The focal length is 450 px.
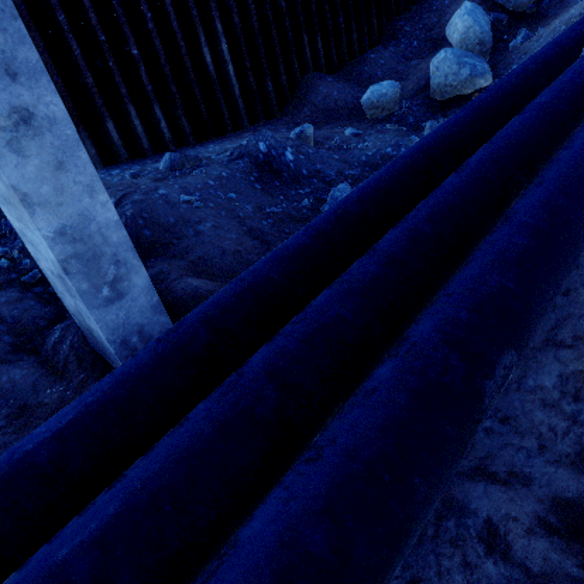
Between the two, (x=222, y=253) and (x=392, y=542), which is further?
(x=222, y=253)

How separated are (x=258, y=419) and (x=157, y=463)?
1.89 feet

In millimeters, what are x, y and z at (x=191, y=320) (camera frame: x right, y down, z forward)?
(-751, 223, 3377)

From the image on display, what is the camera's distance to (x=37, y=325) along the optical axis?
491 cm

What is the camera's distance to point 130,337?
4.13 meters

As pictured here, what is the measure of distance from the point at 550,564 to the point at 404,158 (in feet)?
13.3

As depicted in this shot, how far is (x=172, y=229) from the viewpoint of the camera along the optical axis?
19.0ft

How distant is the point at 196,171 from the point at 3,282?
2.89m

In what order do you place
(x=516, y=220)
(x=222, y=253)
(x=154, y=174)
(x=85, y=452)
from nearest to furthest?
(x=85, y=452)
(x=516, y=220)
(x=222, y=253)
(x=154, y=174)

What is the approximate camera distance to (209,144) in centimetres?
889

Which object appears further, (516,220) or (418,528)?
(516,220)

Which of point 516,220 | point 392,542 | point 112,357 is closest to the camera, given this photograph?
point 392,542

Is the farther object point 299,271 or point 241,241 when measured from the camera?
point 241,241

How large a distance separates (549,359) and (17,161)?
5.20 metres

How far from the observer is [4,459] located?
104 inches

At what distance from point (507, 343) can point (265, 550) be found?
1.81 metres

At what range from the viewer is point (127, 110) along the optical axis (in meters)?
8.22

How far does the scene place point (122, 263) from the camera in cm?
393

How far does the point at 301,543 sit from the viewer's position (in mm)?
1823

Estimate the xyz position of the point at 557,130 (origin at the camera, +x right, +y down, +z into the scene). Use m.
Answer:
(3.06, -1.84, 5.23)

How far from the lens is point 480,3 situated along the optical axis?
12.3 metres

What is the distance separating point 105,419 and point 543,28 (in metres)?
13.1

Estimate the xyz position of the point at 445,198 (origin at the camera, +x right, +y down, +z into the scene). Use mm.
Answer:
(1374, -832, 4067)
